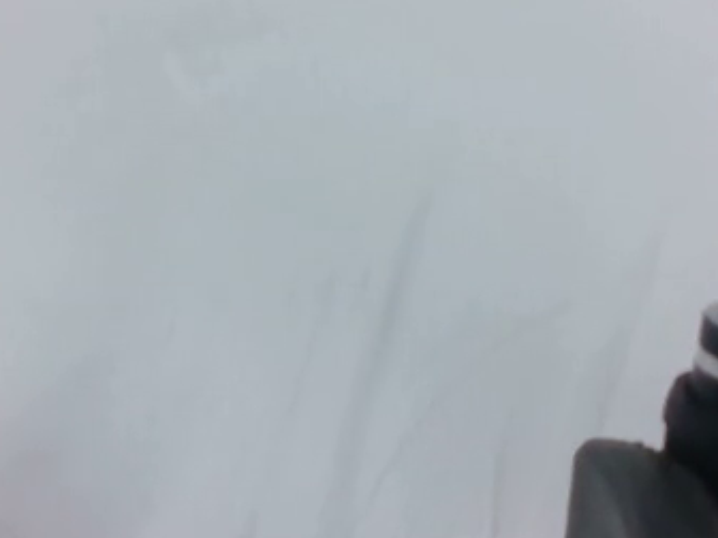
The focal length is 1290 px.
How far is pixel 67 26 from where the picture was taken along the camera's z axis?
194 mm

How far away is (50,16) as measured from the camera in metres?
0.193

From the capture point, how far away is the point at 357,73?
0.210m

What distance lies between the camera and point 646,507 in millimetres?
99

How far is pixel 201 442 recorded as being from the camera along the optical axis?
0.222 m
